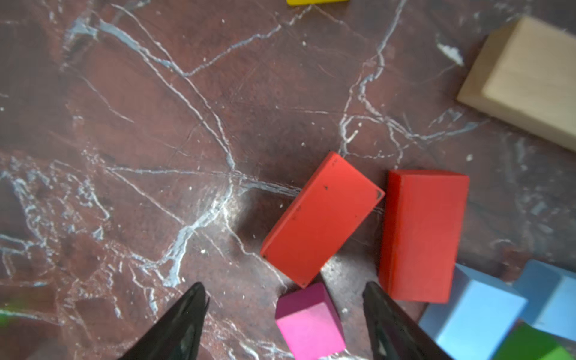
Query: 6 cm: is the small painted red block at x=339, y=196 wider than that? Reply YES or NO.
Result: NO.
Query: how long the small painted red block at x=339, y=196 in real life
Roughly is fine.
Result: ~6 cm.
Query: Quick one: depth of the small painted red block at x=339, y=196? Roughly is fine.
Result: ~9 cm.
